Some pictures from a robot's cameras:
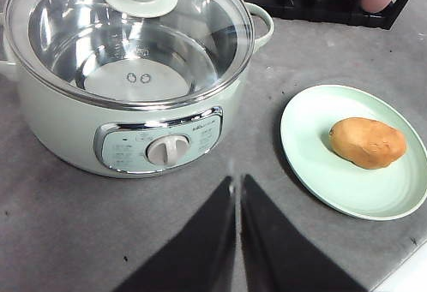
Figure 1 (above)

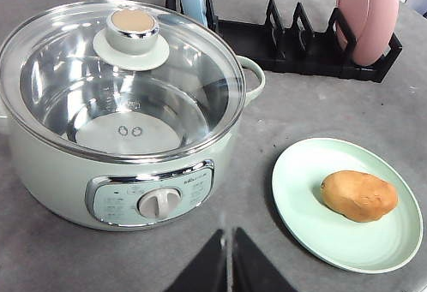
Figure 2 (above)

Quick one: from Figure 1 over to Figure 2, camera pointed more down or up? up
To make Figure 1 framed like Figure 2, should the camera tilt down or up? up
